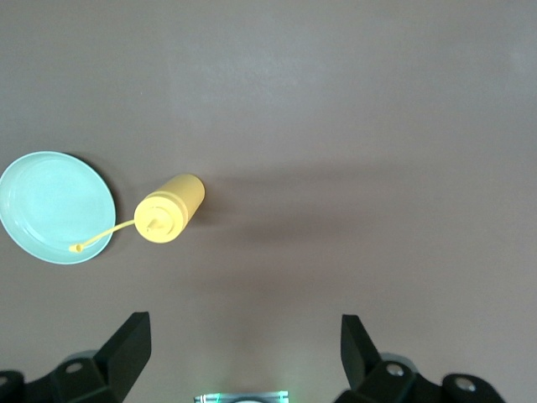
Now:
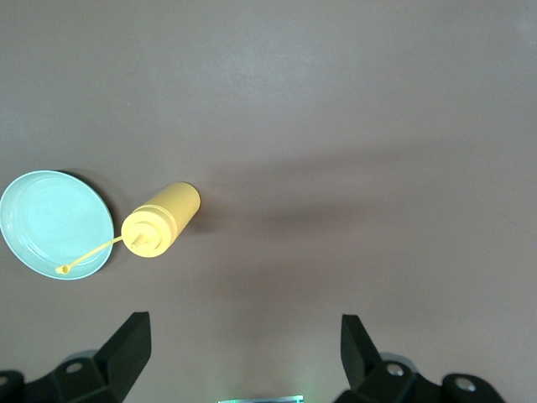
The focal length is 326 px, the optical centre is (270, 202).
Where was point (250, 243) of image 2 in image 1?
[250, 237]
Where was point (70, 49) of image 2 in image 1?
[88, 34]
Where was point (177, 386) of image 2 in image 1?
[164, 378]
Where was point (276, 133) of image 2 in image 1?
[284, 133]
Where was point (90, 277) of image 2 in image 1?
[85, 263]
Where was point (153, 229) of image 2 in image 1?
[167, 215]
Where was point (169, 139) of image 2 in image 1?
[180, 131]
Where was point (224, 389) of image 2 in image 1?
[211, 383]
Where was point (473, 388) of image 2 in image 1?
on the gripper
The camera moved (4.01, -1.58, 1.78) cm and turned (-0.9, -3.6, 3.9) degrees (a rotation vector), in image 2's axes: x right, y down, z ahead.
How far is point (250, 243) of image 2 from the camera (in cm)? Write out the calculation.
Same point in image 1: (250, 237)
Lens distortion: small
With the camera's turn undone = (250, 237) rotated by (0.9, 3.6, -3.9) degrees = (273, 232)
Shift in x = 273 − 250 = 23 px
Pixels from centre = 273 − 270 = 3 px
Depth = (focal length × move right − pixels from centre × move ahead) ÷ shift = (326 × 4.01 − 3 × 1.78) ÷ 23 = (1307.26 − 5.34) ÷ 23 = 1301.92 ÷ 23 = 56.6 cm
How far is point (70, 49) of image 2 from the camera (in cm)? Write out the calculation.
Same point in image 1: (88, 34)
Lens distortion: small
With the camera's turn undone = (88, 34) rotated by (0.9, 3.6, -3.9) degrees = (102, 45)
Shift in x = 102 − 70 = 32 px
Pixels from centre = 102 − 270 = -168 px
Depth = (focal length × move right − pixels from centre × move ahead) ÷ shift = (326 × 4.01 − (-168) × 1.78) ÷ 32 = (1307.26 − (-299.04)) ÷ 32 = 1606.3 ÷ 32 = 50.2 cm
